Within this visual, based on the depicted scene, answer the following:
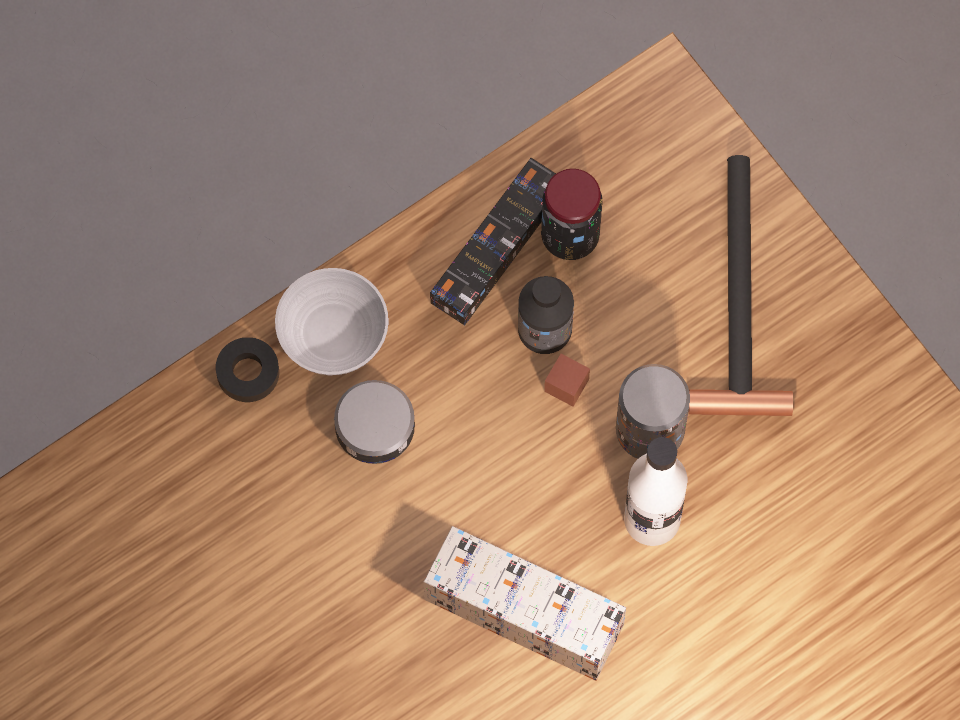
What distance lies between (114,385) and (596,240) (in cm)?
104.8

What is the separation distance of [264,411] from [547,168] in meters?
0.405

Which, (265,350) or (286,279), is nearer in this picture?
(265,350)

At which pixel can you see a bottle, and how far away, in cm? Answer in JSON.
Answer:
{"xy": [545, 314], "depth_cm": 394.2}

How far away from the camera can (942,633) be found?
3.927 metres

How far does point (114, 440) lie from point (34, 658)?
0.251 m

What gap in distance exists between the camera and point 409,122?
501.3 centimetres

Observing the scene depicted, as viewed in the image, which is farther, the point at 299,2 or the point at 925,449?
the point at 299,2

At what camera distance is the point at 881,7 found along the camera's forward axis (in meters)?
5.069

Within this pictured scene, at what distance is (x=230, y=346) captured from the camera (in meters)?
4.013

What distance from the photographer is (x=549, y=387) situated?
13.104 feet

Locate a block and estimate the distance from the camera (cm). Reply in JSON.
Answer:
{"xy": [567, 380], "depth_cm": 398.3}

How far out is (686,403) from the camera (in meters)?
3.896

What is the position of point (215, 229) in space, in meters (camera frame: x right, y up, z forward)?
(-0.350, 0.173, 4.962)

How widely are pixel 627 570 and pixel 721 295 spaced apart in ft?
1.071

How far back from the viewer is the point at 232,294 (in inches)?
194.17

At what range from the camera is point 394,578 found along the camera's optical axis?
394.7cm

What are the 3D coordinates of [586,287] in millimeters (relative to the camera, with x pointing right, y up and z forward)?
(115, 78, 4055)

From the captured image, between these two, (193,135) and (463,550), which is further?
(193,135)
